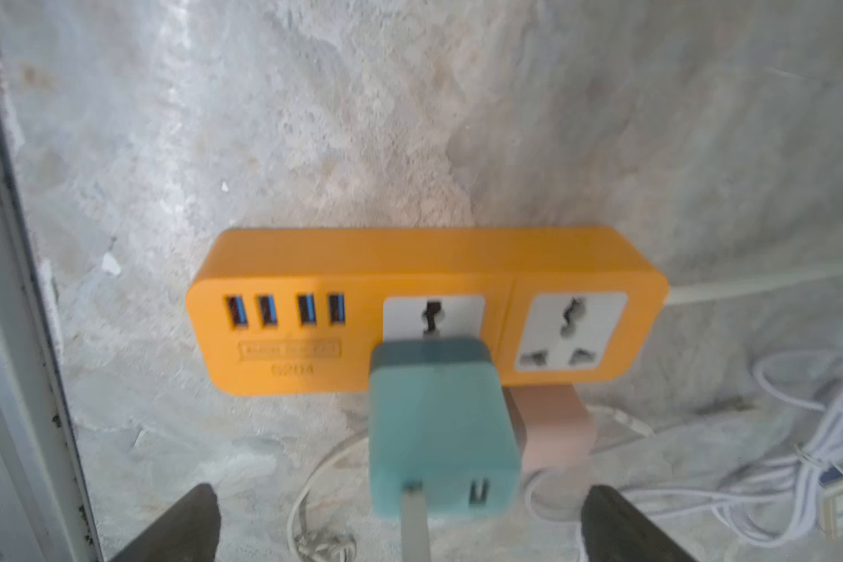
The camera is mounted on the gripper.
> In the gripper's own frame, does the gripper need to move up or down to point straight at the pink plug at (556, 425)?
Down
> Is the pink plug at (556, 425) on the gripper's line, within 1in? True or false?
False
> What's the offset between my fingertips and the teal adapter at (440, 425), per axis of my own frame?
Right: 0.4in, up: 0.4in, forward: 0.6in
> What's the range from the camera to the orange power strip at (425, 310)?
5.0in
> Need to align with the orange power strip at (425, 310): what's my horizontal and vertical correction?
Right: 0.3in, up: 1.0in
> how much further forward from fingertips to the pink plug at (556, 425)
1.7in
